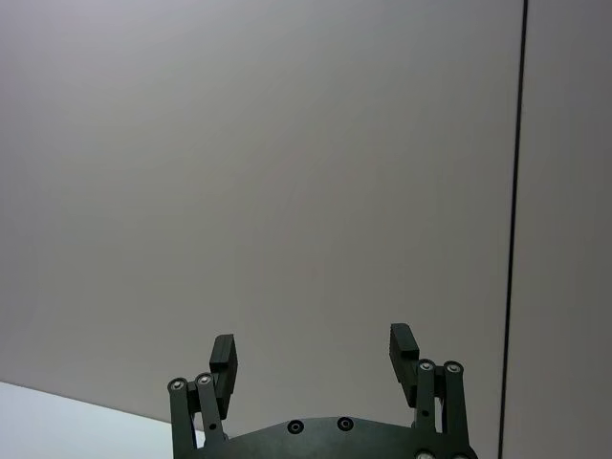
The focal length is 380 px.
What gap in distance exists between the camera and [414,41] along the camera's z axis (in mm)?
381

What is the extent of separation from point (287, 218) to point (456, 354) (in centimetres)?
24.2

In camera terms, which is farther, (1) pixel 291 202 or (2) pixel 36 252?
(2) pixel 36 252

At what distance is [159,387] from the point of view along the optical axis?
1.838 feet

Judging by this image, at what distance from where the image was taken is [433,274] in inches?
15.86

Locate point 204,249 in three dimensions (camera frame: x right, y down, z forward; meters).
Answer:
(-0.132, 0.026, 0.502)

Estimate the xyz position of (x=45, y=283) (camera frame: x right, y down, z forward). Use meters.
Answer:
(-0.428, 0.089, 0.619)

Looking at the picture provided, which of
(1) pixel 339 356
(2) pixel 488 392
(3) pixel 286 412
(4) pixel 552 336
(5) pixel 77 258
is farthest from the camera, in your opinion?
(5) pixel 77 258

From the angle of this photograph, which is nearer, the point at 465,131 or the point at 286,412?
the point at 465,131

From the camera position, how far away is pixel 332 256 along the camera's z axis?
0.440 meters

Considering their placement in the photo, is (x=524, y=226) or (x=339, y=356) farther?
(x=339, y=356)

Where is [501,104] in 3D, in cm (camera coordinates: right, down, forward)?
(19.1, -12.1, 36.1)

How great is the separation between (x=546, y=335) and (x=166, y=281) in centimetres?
46.4

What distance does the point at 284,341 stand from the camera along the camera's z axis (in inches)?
18.78

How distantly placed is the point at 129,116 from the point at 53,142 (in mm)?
155

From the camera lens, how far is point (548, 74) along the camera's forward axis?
0.343 m

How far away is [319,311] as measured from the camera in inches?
17.91

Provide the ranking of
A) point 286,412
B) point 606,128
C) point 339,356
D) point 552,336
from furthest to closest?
point 286,412 > point 339,356 > point 552,336 > point 606,128

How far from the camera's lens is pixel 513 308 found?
1.245ft

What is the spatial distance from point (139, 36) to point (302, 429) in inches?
21.36

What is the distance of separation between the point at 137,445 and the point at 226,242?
309 millimetres

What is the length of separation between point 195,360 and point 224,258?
6.31 inches

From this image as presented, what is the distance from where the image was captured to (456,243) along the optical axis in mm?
391
